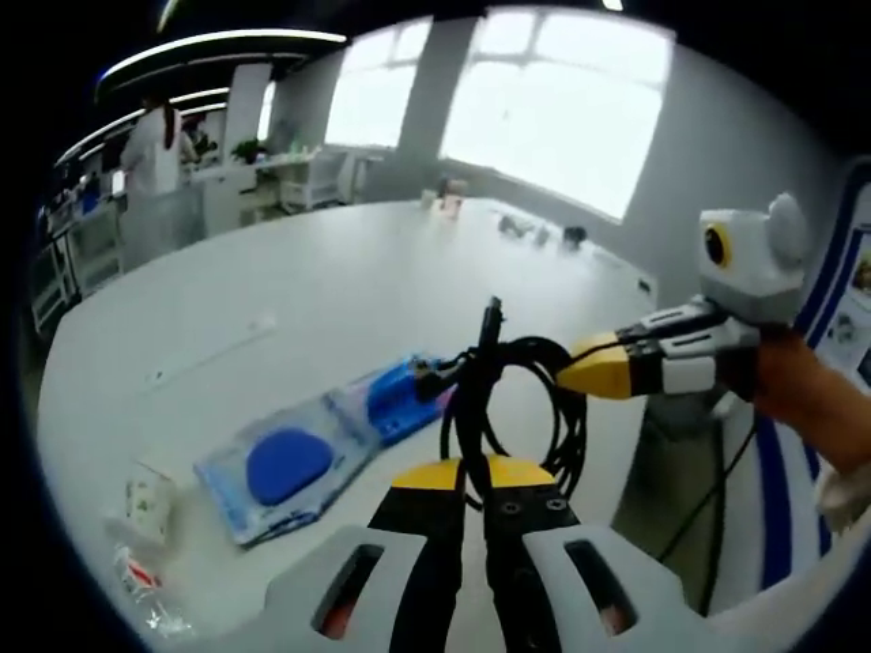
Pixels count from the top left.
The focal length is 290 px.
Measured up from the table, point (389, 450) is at 0.0cm.
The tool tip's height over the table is 19.7cm.
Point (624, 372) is 23.2cm above the table.
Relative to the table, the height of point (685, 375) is 25.0cm.
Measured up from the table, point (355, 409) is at 2.4cm.
